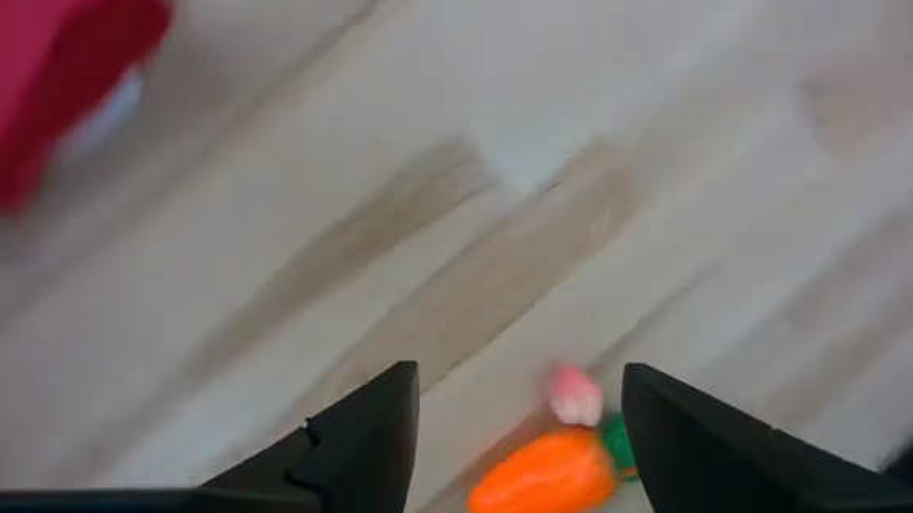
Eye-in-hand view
1. Is the orange carrot at (543,476) on the left or right of the gripper as seen in the photo?
1: right 2: left
1: right
